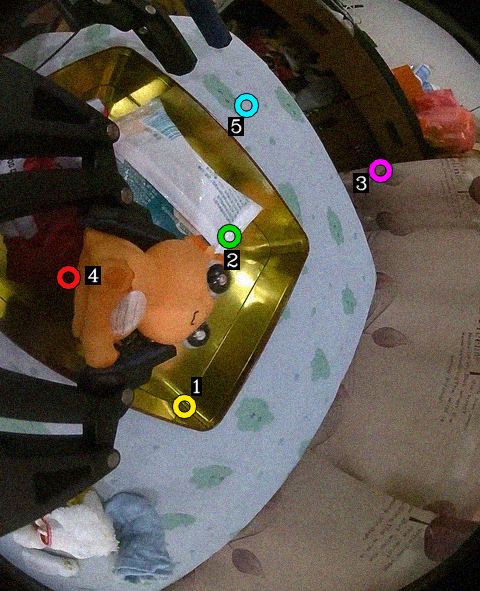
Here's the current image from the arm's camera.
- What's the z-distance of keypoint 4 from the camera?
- 11.7 centimetres.
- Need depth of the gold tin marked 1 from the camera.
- 15.3 centimetres.
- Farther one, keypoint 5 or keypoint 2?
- Keypoint 5.
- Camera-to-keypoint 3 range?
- 43.9 centimetres.
